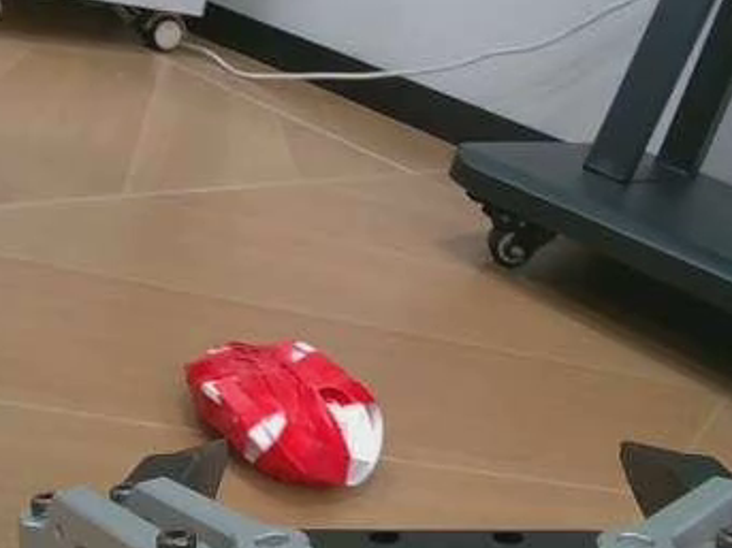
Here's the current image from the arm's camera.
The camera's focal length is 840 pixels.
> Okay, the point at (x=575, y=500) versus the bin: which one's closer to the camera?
bin not visible
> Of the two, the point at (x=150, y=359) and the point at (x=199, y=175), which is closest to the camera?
point at (x=150, y=359)
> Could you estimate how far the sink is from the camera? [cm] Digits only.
can't see any sink
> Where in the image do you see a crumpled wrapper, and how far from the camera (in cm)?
(x=284, y=412), 32 cm
